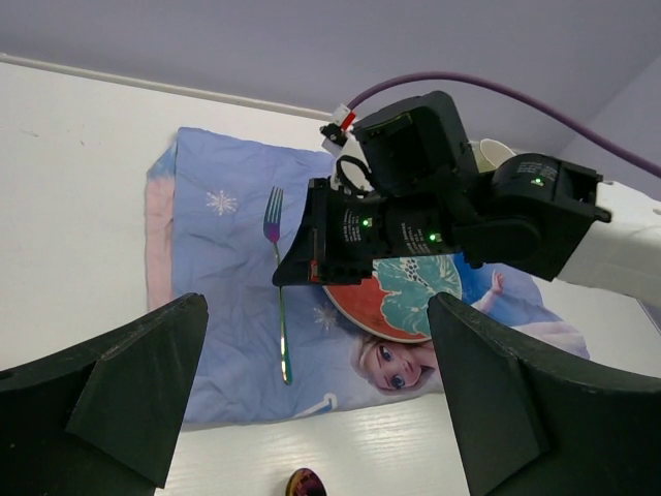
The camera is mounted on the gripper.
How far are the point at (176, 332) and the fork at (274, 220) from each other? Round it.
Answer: It's about 16 inches.
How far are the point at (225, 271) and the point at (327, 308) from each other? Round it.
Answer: It's about 5 inches.
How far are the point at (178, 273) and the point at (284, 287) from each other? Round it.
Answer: It's about 5 inches.
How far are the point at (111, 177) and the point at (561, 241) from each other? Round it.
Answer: It's about 19 inches.
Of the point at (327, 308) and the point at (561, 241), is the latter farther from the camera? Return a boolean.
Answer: False
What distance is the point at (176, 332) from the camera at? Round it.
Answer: Roughly 5 inches from the viewpoint.
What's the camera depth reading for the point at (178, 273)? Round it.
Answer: Around 17 inches.
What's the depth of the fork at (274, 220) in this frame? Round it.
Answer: 20 inches from the camera.
